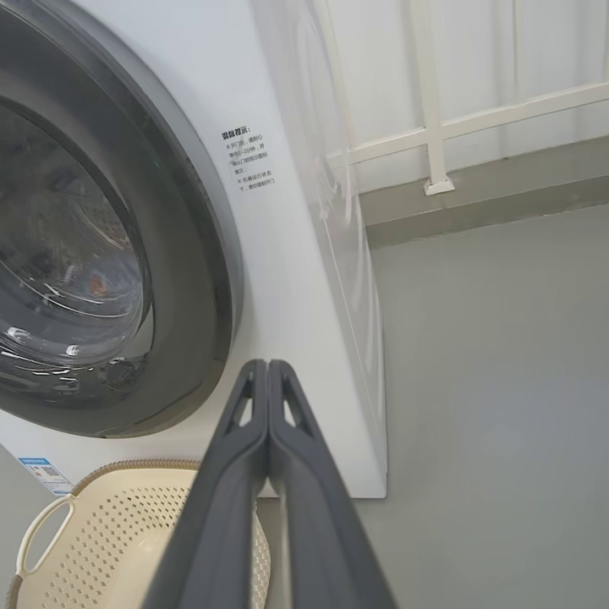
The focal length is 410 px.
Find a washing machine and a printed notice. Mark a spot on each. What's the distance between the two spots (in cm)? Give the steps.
Washing machine: at (136, 216), depth ≈ 31.2 cm
Printed notice: at (244, 146), depth ≈ 29.9 cm
Offset in the image plane ≈ 9.5 cm
Depth offset = 31.2 - 29.9 = 1.3 cm
Total distance = √(offset in the image plane² + depth offset²) = √(9.5² + 1.3²) = 9.6 cm
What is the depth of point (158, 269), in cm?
33.4
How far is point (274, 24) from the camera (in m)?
0.279
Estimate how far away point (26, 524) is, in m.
0.699
